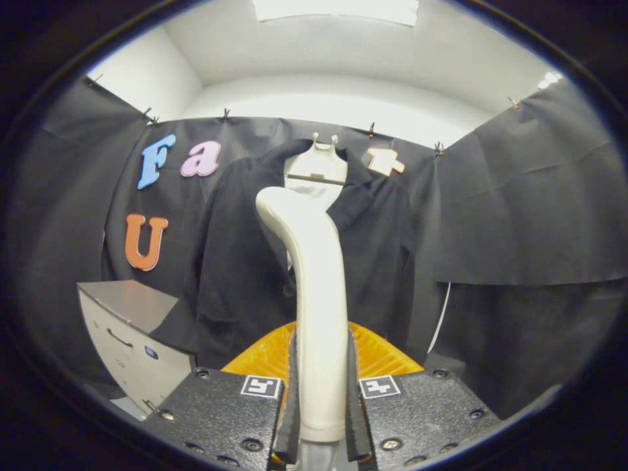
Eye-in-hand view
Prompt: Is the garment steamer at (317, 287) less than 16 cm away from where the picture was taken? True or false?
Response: True

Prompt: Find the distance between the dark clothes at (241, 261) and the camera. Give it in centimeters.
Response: About 32.5 cm

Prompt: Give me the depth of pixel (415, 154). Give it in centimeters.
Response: About 92.5 cm

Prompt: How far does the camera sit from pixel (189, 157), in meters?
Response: About 0.819 m

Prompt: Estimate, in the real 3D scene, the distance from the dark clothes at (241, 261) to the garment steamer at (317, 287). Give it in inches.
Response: About 9.5 in

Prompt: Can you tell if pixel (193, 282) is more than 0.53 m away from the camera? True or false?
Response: False

